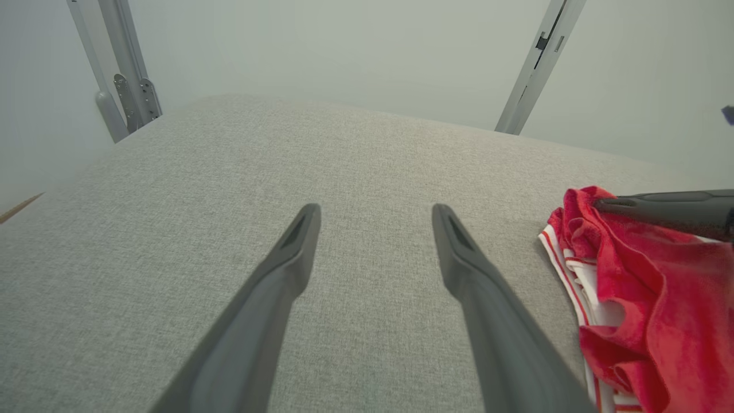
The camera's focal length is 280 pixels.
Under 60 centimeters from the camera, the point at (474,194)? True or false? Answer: true
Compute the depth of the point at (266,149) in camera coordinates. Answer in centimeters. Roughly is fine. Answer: That's 30 centimeters.
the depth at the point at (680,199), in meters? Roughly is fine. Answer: The depth is 0.19 meters.
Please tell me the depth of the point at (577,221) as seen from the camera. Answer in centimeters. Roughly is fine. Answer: Approximately 22 centimeters.
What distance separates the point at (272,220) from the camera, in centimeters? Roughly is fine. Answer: Looks like 23 centimeters.
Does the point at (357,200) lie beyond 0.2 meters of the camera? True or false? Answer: true
